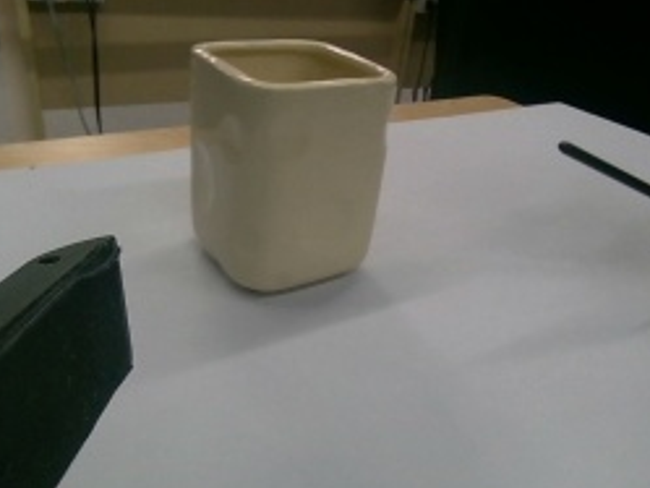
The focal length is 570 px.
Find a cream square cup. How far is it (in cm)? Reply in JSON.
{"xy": [291, 165], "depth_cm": 24.7}
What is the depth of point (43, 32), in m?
1.398
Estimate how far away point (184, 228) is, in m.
0.340
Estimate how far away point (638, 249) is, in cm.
38.5
